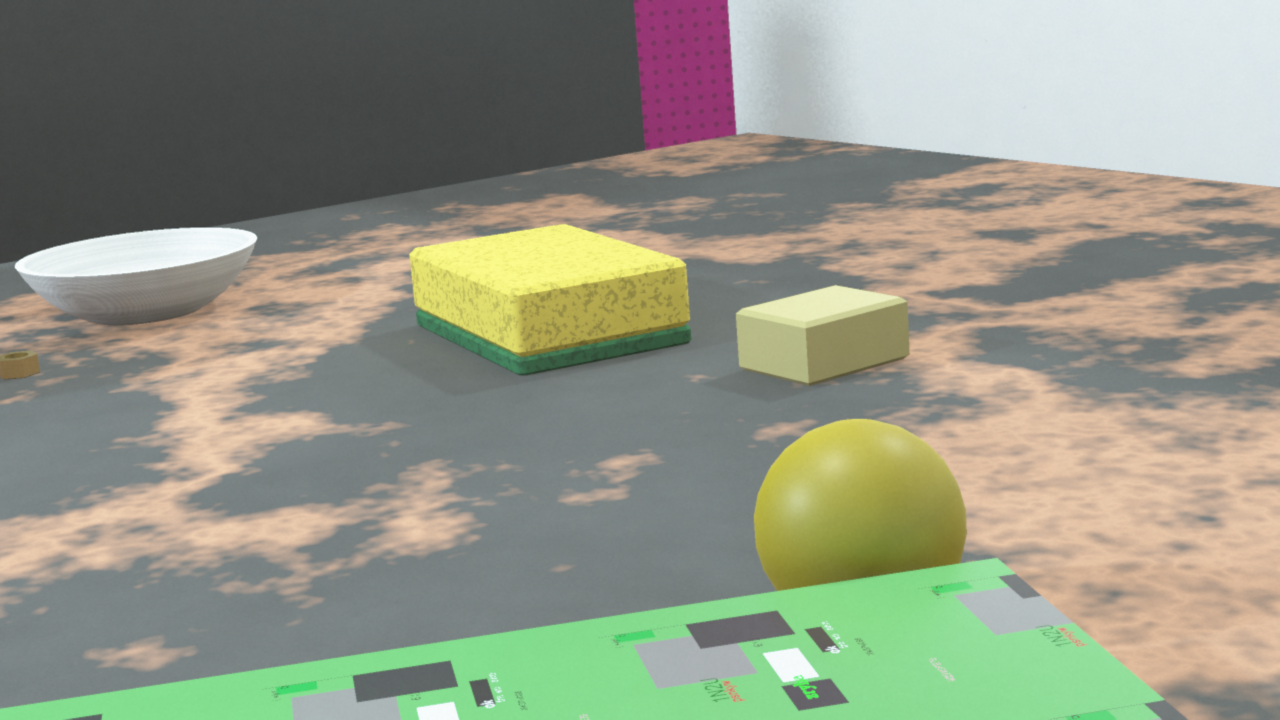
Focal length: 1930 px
[INFO] sensor-to-ball seen at (857, 507) distance (mm): 370
[INFO] distance between the block seen at (822, 334) and pixel (1129, 200) (mm): 304
[INFO] closer one (pixel (505, 172), the nut seen at (19, 365)): nut seen at (19, 365)
[INFO] camera proximity the block seen at (822, 334) vs pixel (1141, 9): block seen at (822, 334)
